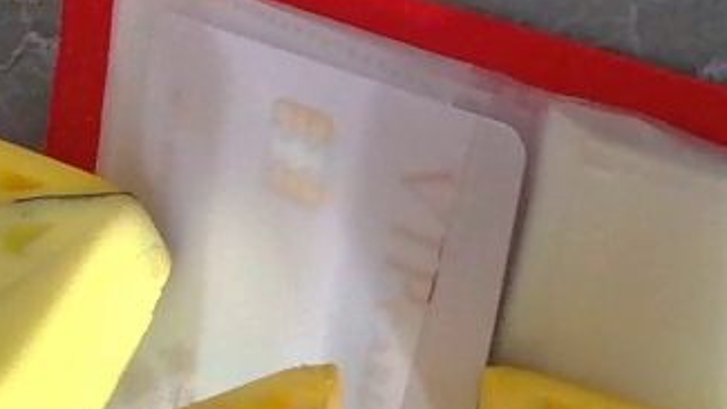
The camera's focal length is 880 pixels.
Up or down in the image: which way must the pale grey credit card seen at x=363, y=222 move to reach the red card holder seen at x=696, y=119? up
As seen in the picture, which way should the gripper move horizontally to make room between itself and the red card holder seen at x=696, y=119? left
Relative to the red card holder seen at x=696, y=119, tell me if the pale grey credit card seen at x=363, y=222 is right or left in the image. left
